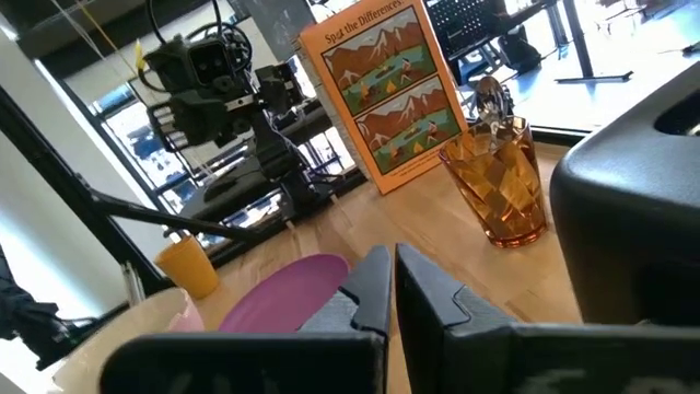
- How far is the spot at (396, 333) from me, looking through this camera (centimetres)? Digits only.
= 34
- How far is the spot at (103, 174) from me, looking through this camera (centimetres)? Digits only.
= 315
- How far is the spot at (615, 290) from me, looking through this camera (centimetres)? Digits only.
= 12
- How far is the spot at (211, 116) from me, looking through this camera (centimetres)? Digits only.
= 38
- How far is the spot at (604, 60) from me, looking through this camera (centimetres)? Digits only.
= 305
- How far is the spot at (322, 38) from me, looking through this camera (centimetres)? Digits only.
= 55
